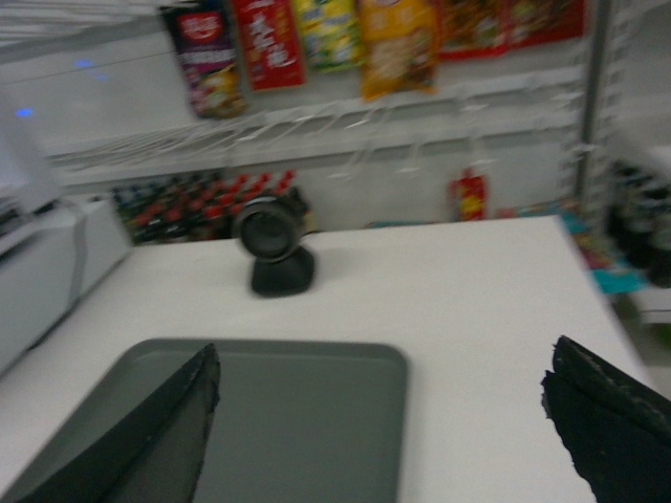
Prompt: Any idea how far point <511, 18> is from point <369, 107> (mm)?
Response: About 366 mm apart.

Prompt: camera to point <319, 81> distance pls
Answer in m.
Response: It's about 1.06 m away.

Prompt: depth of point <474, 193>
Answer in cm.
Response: It's roughly 112 cm from the lens.

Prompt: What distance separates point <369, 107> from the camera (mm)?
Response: Somewhere near 1068 mm.

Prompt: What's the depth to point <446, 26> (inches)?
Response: Around 36 in.

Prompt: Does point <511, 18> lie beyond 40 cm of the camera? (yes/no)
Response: Yes

